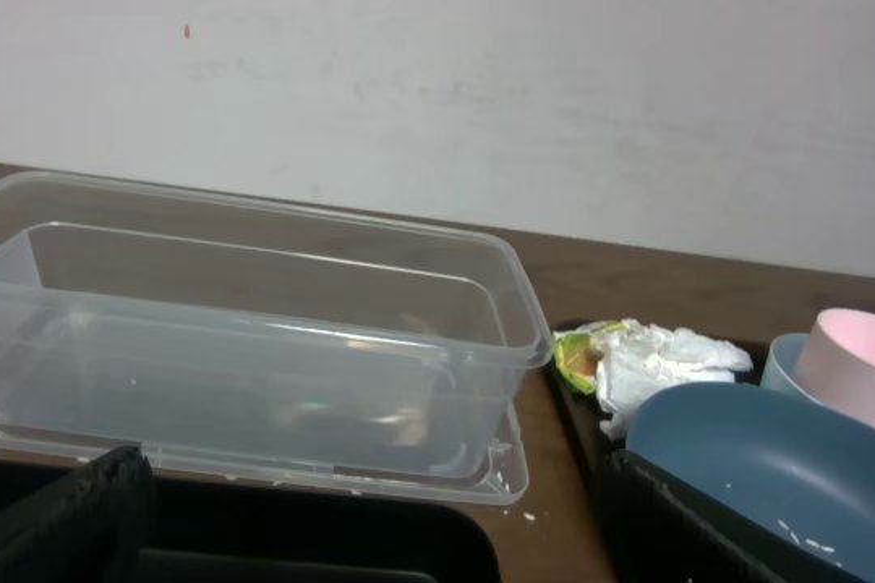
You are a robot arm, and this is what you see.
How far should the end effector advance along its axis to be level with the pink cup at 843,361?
7.6 inches.

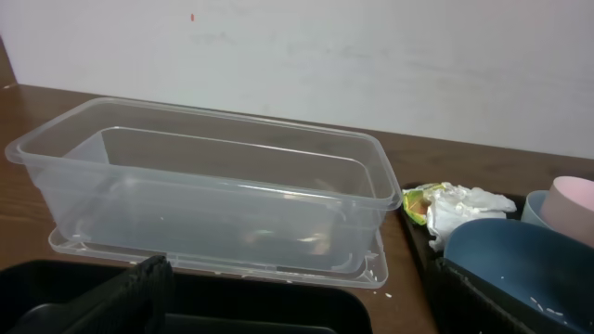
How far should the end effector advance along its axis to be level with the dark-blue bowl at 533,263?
6.9 inches.

